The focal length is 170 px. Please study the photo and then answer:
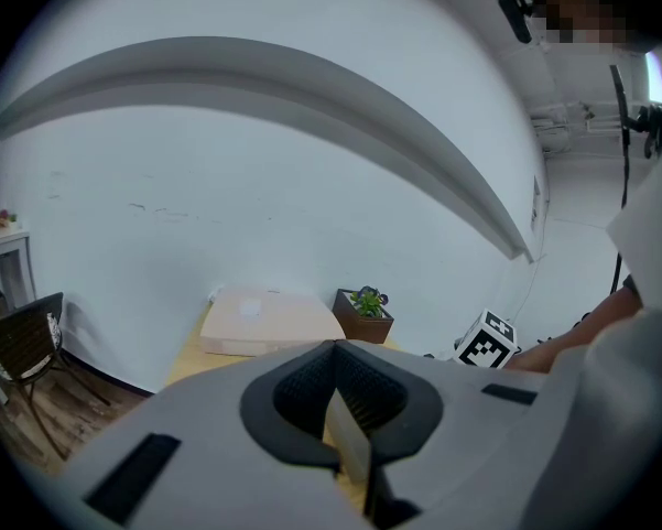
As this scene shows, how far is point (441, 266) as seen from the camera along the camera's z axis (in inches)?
30.91

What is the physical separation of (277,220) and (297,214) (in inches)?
2.72

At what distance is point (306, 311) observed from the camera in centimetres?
46.7

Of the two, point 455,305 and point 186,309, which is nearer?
point 186,309

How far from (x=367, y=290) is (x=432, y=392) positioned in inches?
18.55

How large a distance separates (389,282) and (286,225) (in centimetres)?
48.1

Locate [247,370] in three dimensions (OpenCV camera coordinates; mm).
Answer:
(-41, 52, 69)

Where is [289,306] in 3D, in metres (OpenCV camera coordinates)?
(-0.121, 0.121, 0.466)

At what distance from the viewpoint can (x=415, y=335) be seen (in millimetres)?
873

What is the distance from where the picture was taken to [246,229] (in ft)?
1.552

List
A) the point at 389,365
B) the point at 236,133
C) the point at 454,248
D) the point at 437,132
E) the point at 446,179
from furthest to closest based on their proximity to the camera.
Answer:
the point at 454,248
the point at 446,179
the point at 437,132
the point at 236,133
the point at 389,365

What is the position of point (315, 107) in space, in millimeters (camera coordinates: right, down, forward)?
(-53, -519, 421)

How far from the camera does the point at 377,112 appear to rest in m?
0.432

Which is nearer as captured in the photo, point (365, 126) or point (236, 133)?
point (236, 133)

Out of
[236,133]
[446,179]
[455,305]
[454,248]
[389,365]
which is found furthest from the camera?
[455,305]

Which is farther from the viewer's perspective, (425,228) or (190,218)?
(425,228)

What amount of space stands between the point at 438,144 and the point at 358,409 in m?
0.778

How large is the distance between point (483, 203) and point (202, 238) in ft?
4.517

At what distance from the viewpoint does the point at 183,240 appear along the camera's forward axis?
0.415 metres

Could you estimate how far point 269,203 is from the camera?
0.473m

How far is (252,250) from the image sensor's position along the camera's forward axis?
496 millimetres

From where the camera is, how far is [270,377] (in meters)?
0.065

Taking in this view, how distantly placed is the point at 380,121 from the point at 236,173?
0.525 meters
